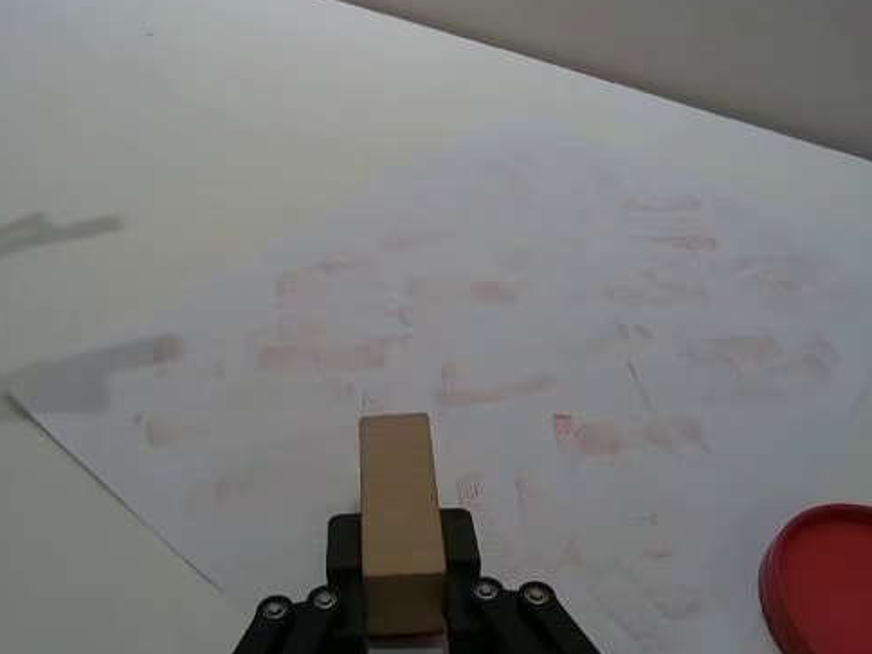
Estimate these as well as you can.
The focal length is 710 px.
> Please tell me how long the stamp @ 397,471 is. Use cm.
5.3 cm
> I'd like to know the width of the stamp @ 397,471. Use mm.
18 mm
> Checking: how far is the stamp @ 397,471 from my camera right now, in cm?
17.2 cm
